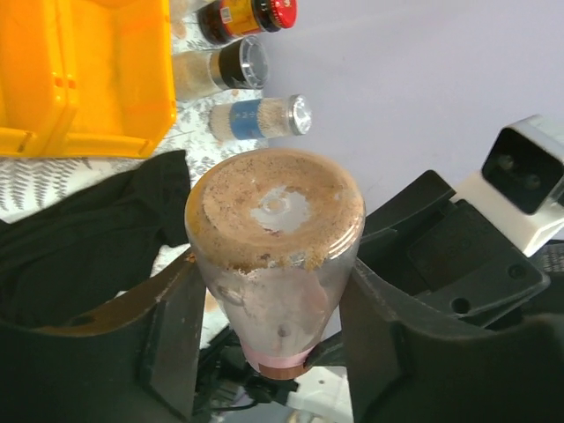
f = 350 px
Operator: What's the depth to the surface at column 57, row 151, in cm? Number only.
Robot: 30.9
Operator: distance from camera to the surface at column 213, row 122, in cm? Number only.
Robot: 54.1
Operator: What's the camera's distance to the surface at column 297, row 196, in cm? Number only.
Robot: 11.7
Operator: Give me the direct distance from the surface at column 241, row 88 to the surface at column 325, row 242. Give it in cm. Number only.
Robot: 37.3
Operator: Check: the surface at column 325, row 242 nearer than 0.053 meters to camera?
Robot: no
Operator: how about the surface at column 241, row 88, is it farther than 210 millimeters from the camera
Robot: yes
